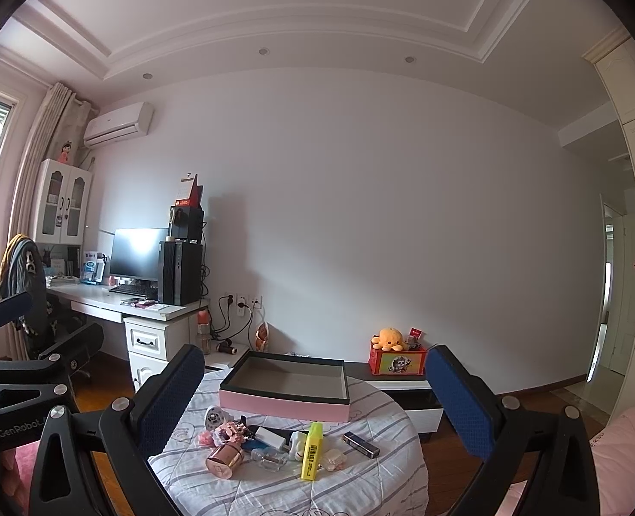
What's the range from the camera to the point at column 138, row 248? A rough figure will do. Reply in plain English. The depth is 1.6m.
What's the range from the camera to the point at column 310, row 185? A rough figure will do. Reply in plain English. The depth is 1.7m.
What's the range from the camera to the point at column 420, row 333? A rough figure will do. Reply in plain English. The depth is 1.6m.
